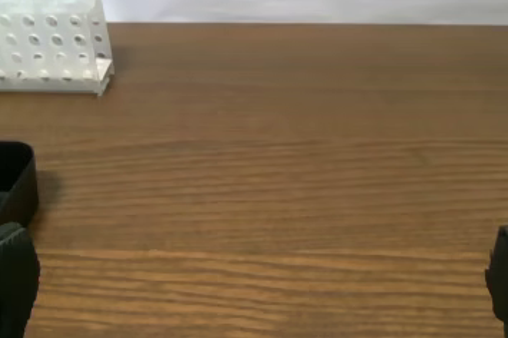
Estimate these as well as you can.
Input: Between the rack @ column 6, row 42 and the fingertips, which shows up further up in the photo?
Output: the rack @ column 6, row 42
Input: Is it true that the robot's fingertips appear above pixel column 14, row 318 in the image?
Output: yes
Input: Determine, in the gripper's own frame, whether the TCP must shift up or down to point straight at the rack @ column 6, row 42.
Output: down
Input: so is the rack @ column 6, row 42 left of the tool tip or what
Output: yes
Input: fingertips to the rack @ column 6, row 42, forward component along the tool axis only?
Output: 34.8 cm
